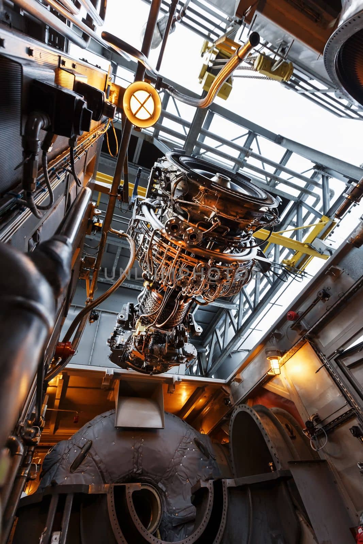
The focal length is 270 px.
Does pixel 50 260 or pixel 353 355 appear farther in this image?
pixel 353 355

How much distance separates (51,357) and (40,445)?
4.20 meters

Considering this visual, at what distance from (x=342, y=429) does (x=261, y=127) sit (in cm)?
633

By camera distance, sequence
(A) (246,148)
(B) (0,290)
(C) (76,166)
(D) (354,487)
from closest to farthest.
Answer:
(B) (0,290), (C) (76,166), (D) (354,487), (A) (246,148)

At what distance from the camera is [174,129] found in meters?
6.68

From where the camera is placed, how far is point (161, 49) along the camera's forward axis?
230cm

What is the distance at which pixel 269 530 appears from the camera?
270cm

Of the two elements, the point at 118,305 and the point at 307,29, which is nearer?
the point at 307,29

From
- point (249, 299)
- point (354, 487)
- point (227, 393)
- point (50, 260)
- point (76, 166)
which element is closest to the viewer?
point (50, 260)

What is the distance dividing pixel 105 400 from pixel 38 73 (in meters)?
5.66

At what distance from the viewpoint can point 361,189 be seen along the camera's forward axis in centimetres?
320

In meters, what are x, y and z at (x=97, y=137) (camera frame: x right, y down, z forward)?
(-0.78, -1.25, 2.49)

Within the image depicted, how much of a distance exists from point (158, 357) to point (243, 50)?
3660 millimetres

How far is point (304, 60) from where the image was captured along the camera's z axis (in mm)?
4410

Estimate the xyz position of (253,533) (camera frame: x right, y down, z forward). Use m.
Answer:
(0.73, 2.65, 2.71)

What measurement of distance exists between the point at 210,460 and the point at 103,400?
270 centimetres

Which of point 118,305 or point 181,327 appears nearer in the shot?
point 181,327

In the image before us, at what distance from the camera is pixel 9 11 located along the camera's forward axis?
138 cm

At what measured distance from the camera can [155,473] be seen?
131 inches

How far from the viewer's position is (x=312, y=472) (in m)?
2.90

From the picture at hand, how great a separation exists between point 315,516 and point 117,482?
2.10m

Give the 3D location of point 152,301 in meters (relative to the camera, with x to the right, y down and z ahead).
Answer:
(-0.41, 0.41, 3.76)

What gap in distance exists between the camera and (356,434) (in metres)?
2.74
